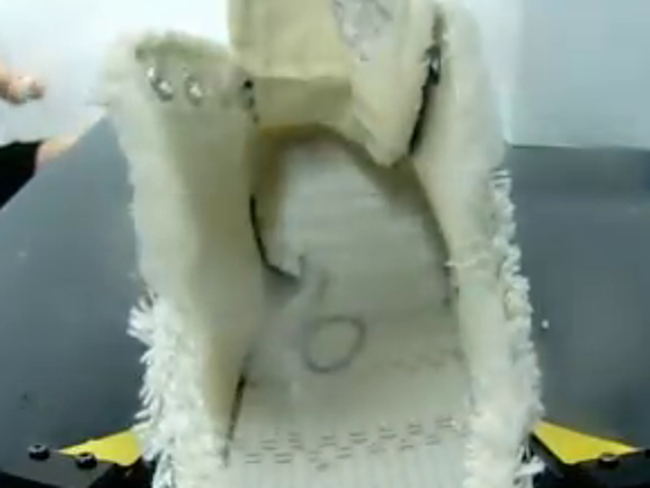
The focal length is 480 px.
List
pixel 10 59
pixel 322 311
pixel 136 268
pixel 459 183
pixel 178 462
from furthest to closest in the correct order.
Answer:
pixel 10 59, pixel 136 268, pixel 322 311, pixel 459 183, pixel 178 462

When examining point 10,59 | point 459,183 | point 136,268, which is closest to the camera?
point 459,183

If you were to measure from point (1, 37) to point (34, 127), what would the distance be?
388 millimetres

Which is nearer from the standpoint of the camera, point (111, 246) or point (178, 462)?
point (178, 462)

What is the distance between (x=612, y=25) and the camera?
0.893ft

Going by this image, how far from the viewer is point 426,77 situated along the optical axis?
4.89 inches

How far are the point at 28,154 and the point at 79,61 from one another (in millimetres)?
518

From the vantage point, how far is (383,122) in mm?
148

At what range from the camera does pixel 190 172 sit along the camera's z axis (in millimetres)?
120

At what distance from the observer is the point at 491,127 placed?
93 millimetres

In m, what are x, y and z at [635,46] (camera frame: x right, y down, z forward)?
(0.228, -0.150, 0.278)

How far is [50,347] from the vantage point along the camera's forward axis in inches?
6.13

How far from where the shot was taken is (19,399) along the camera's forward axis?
13.3 centimetres

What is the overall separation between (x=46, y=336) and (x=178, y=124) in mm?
105

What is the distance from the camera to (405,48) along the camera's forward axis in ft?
0.41

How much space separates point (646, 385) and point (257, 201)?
149mm

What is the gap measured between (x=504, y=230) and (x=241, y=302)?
0.08 m

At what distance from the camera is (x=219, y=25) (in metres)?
1.40

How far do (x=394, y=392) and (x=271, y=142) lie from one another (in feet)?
0.35

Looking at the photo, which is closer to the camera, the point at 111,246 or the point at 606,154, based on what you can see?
the point at 111,246

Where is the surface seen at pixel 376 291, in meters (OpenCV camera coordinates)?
(0.016, 0.014, 0.145)

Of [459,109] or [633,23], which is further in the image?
[633,23]

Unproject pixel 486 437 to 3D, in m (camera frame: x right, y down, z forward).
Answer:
(0.026, 0.031, 0.069)
